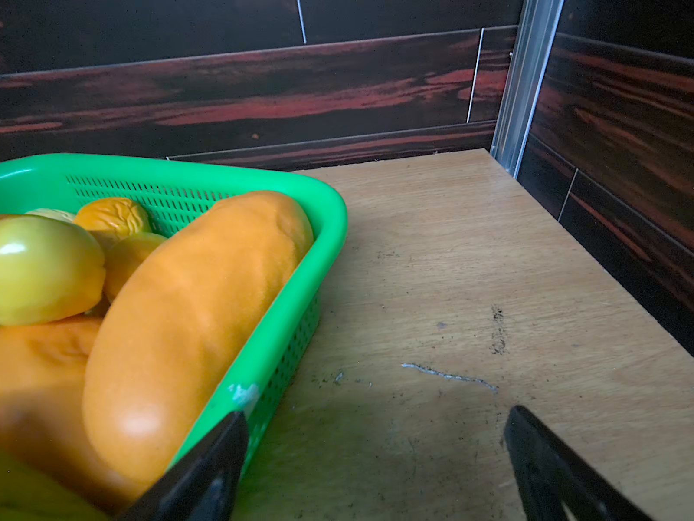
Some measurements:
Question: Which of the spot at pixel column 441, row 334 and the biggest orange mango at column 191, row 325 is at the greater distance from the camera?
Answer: spot at pixel column 441, row 334

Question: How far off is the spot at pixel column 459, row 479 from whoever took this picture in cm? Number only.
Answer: 15.6

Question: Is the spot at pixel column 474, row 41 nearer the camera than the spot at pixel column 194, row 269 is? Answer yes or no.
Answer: No.

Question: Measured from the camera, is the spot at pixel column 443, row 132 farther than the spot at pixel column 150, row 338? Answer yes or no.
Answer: Yes.

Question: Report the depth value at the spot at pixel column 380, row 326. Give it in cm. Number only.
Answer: 23.4

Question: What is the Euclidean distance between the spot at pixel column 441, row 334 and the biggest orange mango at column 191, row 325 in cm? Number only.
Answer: 17.0

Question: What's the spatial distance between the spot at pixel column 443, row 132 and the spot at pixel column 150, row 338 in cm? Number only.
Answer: 44.1

